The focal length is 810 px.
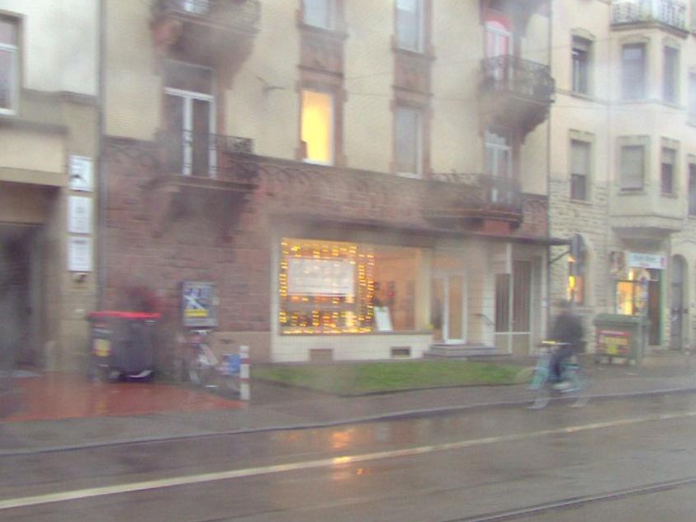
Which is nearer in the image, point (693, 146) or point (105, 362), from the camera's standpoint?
point (105, 362)

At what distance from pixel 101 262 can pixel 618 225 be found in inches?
796

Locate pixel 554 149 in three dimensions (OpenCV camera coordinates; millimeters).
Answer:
(6715, -3551, 29358)

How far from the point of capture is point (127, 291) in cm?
1639

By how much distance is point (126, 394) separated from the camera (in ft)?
41.2

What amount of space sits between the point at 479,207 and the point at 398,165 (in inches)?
103

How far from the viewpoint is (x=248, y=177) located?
2059 cm

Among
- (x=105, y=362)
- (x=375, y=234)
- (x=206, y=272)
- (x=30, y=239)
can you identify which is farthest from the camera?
(x=375, y=234)

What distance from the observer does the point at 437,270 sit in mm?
26109

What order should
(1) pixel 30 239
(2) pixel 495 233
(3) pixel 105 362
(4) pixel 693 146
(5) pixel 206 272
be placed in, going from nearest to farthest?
(3) pixel 105 362 < (1) pixel 30 239 < (5) pixel 206 272 < (2) pixel 495 233 < (4) pixel 693 146

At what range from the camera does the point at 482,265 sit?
26.6m

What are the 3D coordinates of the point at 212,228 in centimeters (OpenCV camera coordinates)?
(-331, -78, 1973)

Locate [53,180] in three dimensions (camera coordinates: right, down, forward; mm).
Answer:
(-6264, -1677, 16662)

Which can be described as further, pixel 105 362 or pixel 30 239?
pixel 30 239

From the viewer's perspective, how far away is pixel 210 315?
19.2 metres

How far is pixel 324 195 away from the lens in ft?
73.0

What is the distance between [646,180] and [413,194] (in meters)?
10.6

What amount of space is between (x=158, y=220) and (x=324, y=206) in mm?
5234

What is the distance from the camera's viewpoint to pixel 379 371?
55.3 ft

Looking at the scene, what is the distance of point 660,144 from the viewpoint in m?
32.0

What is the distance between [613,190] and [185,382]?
68.0ft

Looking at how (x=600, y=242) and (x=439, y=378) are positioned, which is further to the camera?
(x=600, y=242)

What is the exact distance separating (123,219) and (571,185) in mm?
18158
